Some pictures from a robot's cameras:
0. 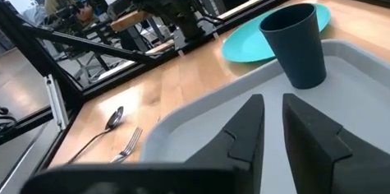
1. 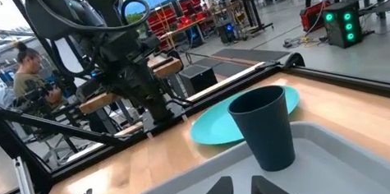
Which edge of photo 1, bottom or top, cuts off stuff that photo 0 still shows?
Bottom
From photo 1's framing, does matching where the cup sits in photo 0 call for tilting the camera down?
Yes
